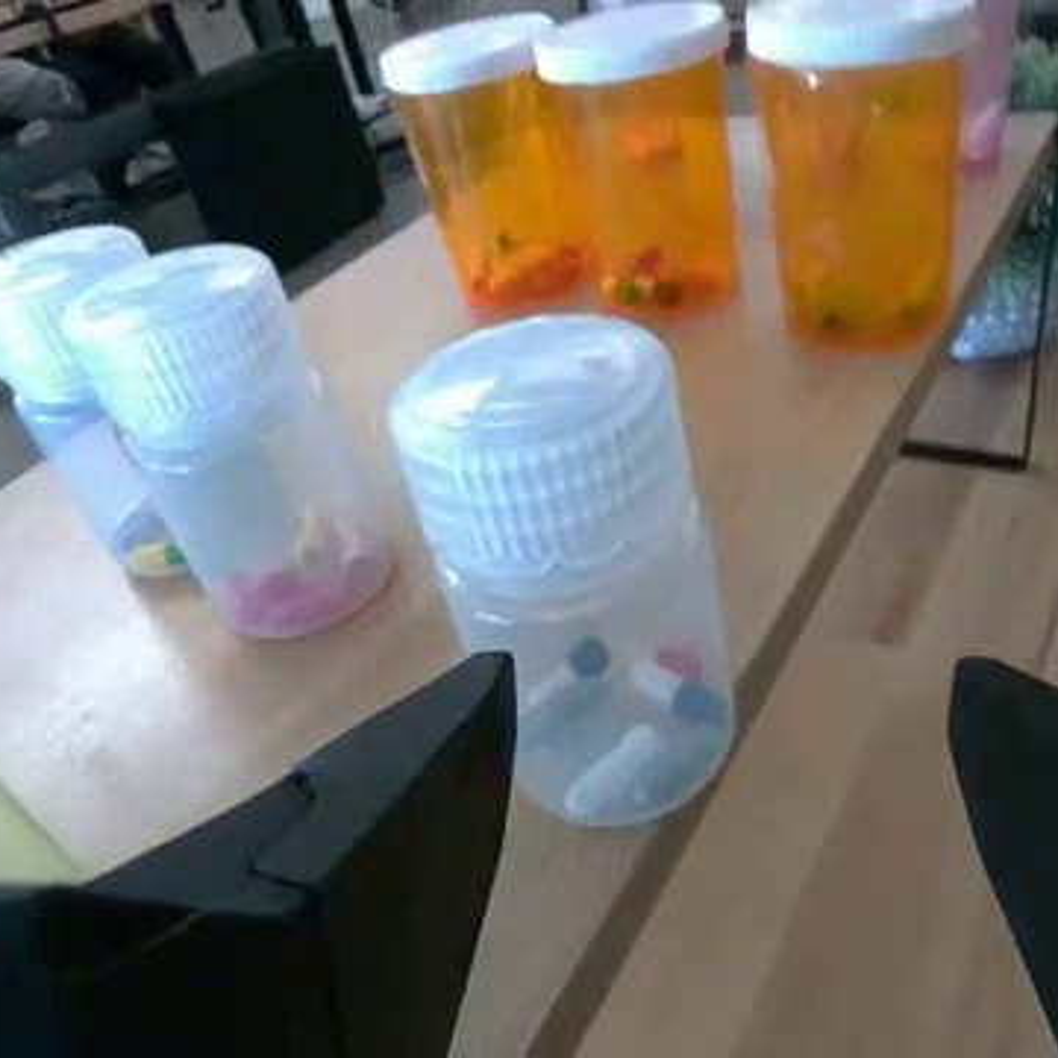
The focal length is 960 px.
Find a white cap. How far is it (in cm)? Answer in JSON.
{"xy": [16, 292], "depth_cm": 15.9}
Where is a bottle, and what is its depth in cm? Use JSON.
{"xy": [183, 327], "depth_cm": 14.0}
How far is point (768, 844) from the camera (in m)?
0.288
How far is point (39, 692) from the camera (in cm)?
17.1
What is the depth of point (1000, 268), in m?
0.417
